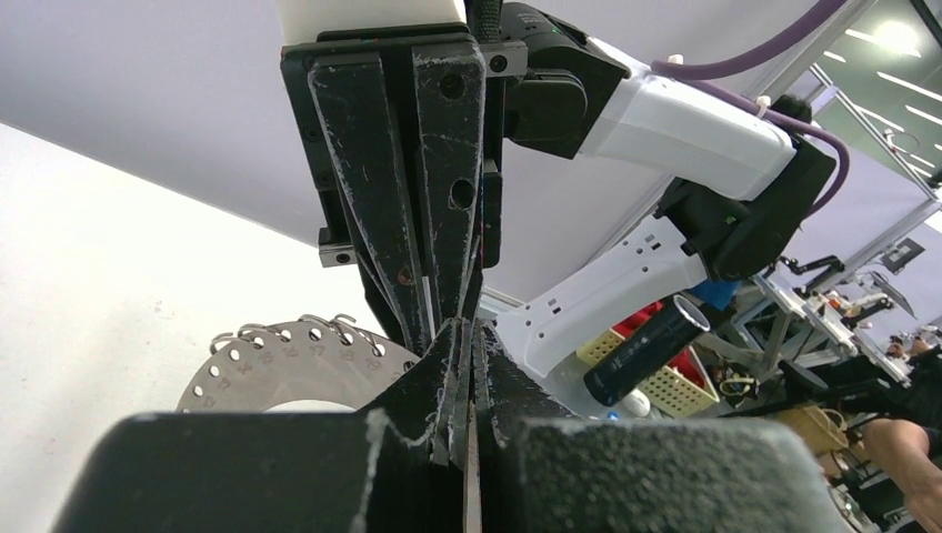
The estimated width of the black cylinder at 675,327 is 0.065 m.
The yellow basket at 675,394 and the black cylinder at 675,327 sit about 0.217 m from each other.
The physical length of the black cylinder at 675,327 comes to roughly 0.208 m.
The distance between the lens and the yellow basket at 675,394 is 0.857 m.
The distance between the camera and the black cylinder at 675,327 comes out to 0.704 m.
